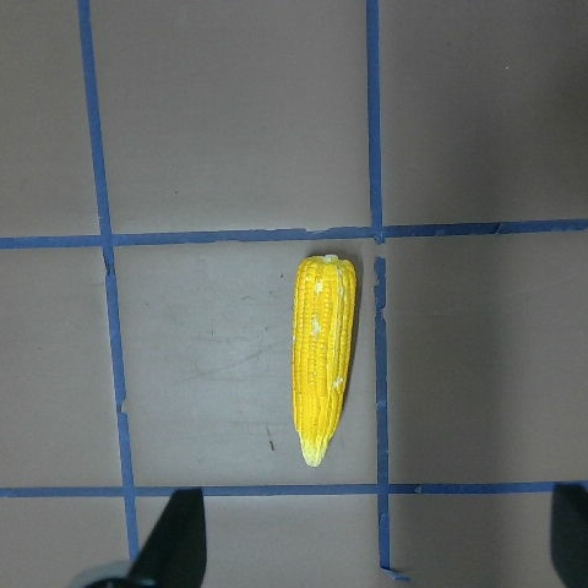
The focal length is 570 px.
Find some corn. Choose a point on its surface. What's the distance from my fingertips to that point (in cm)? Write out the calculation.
Where the fingertips would meet: at (373, 500), depth ≈ 16.0 cm
Corn: at (324, 294), depth ≈ 44.8 cm
Forward = object depth − fingertip depth = 44.8 − 16.0 = 28.8 cm
Right of the fingertips ≈ -1.6 cm
Down from the fingertips ≈ -5.9 cm
Distance = √(forward² + right² + down²) = √(28.8² + (-1.6)² + (-5.9)²) = 29.4 cm
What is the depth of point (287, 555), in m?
0.538
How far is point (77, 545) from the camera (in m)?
0.543
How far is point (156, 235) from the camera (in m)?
0.493
